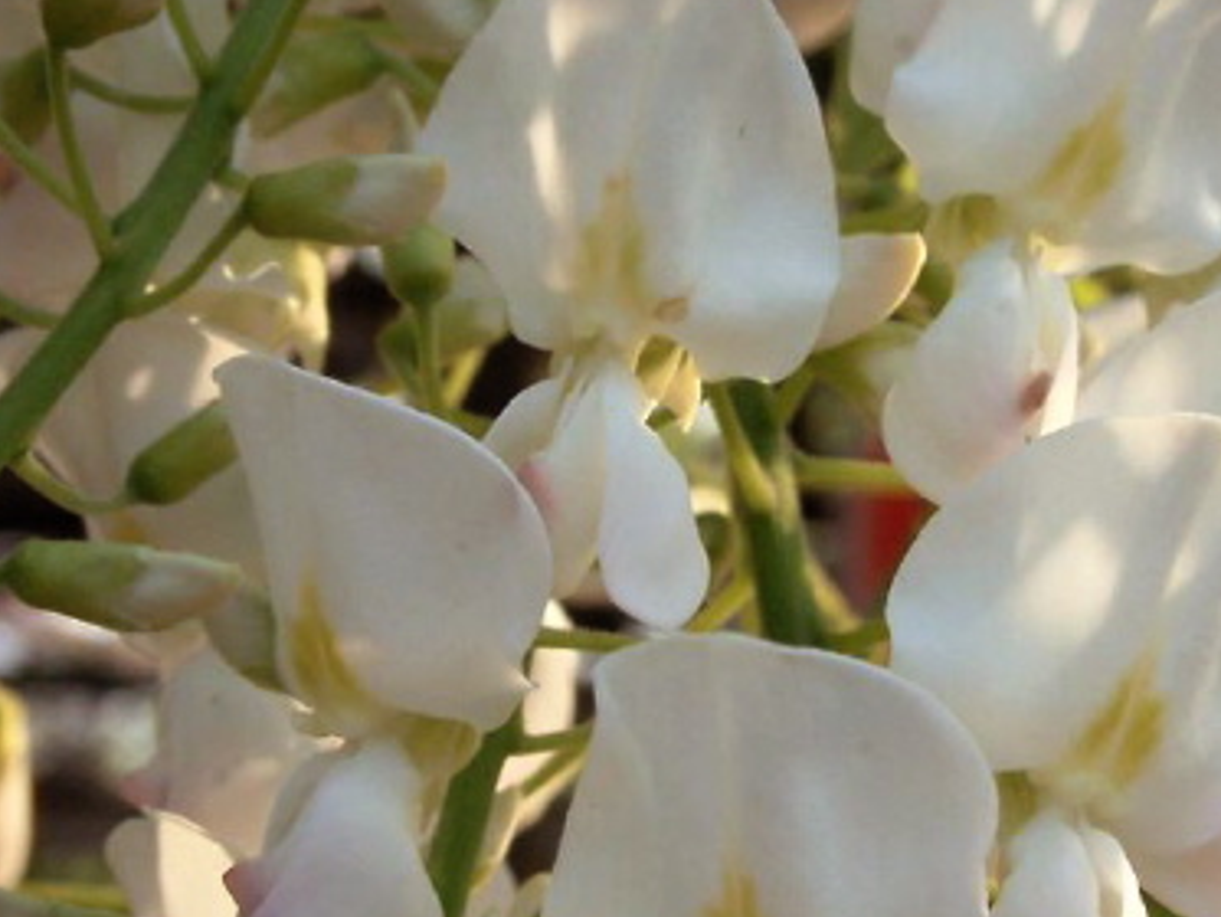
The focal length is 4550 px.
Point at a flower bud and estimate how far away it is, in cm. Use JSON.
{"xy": [119, 584], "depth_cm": 20.3}
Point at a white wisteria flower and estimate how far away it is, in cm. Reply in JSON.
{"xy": [1117, 718], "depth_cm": 20.7}
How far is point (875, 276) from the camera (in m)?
0.212
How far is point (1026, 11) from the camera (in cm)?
21.5
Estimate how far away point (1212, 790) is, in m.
0.208
